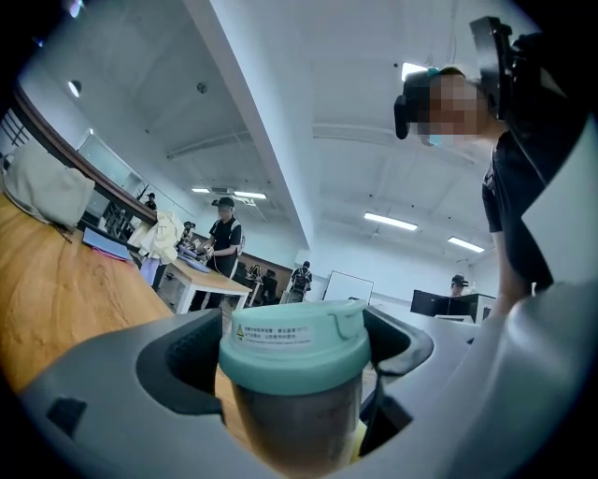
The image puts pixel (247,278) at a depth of 12.1ft.
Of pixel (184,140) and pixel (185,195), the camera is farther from pixel (185,195).
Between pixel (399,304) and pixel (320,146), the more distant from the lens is pixel (399,304).
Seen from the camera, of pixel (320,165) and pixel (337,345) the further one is pixel (320,165).
